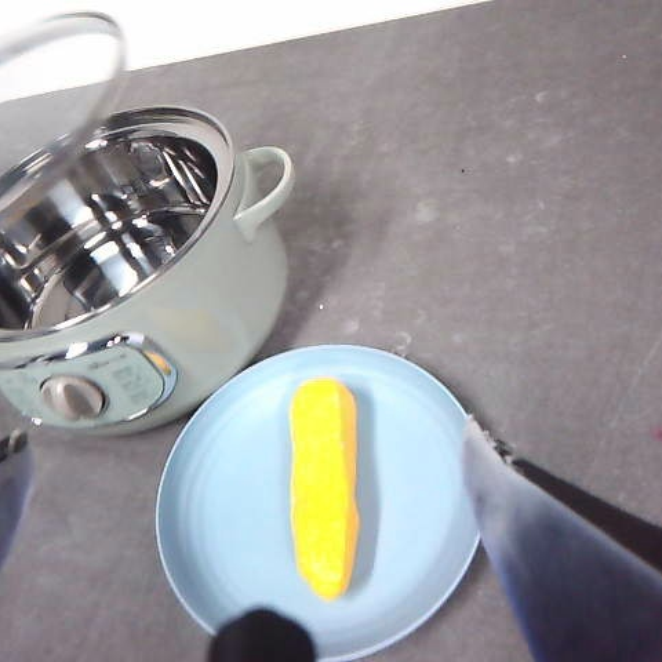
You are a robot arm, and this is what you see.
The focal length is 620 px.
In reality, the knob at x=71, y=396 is 3.9 cm wide.
